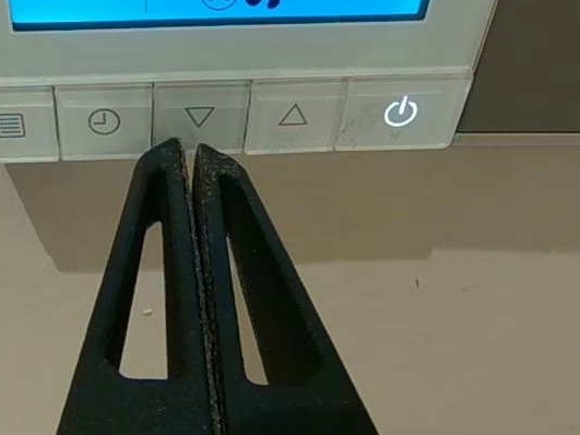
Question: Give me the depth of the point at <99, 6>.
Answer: 4.1in

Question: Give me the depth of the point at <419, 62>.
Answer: 4.9in

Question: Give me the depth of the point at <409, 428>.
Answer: 9.0in

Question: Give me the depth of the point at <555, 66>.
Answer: 5.2in

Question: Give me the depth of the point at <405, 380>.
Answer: 8.4in

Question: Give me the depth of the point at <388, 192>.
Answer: 6.5in

